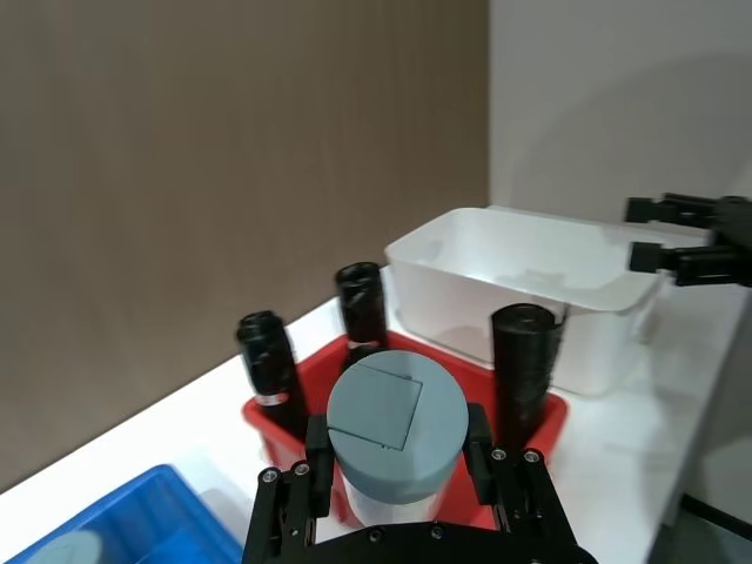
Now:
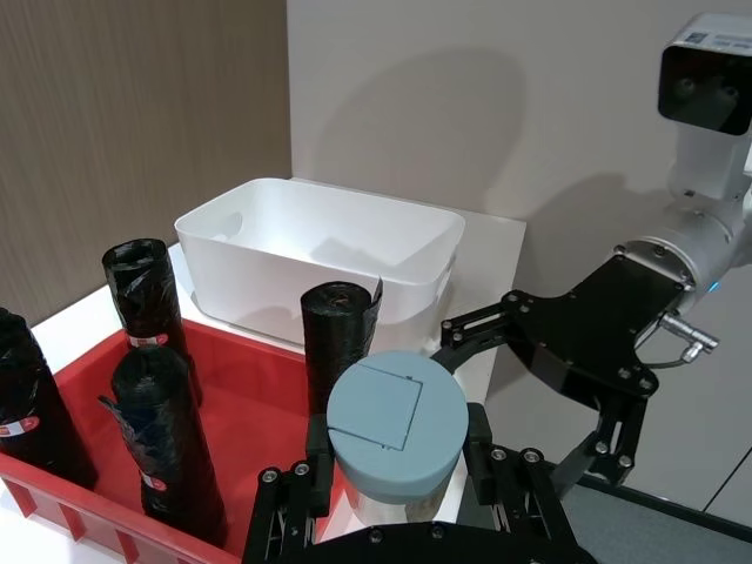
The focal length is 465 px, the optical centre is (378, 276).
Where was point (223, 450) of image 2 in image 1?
hidden
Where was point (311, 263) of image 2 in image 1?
[500, 286]
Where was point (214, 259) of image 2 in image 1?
[417, 280]
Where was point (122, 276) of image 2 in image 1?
[348, 291]
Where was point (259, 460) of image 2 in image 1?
hidden
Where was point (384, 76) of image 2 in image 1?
[587, 101]
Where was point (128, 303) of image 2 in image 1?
[351, 313]
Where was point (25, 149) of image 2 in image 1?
[283, 193]
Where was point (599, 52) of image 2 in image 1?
out of view
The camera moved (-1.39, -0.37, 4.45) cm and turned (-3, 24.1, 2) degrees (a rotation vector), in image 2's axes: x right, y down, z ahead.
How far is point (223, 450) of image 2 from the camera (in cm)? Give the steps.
Same point in image 1: hidden, so can't triangulate
Depth ≈ 39.0 cm
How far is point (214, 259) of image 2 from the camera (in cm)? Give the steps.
Same point in image 1: (417, 280)
Lens distortion: small
Without the rotation = (417, 280) rotated by (3, -24.1, -2) degrees = (215, 257)
Shift in y = 257 - 259 = -2 px, too small to triangulate
Depth ≈ 49.3 cm
